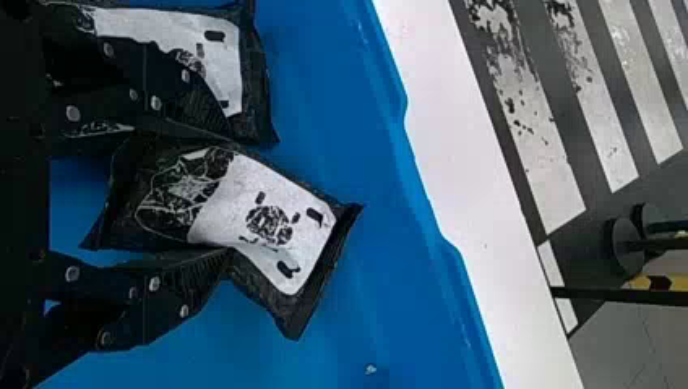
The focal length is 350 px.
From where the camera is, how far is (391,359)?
0.750ft

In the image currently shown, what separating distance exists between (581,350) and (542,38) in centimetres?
163.3

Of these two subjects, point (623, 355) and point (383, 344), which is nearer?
point (383, 344)

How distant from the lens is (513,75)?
1.74 metres

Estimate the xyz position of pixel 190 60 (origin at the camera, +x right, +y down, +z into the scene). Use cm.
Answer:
(-8.0, -6.9, 18.2)

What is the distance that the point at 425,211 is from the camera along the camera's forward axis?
20.1 centimetres

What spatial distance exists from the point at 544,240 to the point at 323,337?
167.5cm

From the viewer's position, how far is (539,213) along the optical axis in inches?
64.20

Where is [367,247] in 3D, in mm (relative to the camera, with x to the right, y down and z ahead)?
(15, 35, 226)

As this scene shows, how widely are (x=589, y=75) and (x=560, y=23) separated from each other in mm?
369

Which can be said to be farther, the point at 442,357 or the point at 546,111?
the point at 546,111

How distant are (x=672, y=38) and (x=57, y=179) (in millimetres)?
4318

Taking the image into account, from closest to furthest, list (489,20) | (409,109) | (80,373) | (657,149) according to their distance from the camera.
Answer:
(80,373), (409,109), (489,20), (657,149)

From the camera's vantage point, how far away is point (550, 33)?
200.1 centimetres

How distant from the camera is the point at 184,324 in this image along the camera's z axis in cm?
19.1

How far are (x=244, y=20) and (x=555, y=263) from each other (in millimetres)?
1814

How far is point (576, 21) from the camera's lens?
218.9 centimetres

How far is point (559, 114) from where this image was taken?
1.88 metres

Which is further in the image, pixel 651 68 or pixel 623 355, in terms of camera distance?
pixel 651 68

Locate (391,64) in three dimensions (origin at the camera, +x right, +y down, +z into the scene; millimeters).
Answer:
(27, -74, 200)

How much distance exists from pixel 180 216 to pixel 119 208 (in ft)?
0.10

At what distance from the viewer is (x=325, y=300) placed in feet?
0.77

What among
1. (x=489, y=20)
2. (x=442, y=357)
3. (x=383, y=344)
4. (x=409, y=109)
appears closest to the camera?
(x=442, y=357)
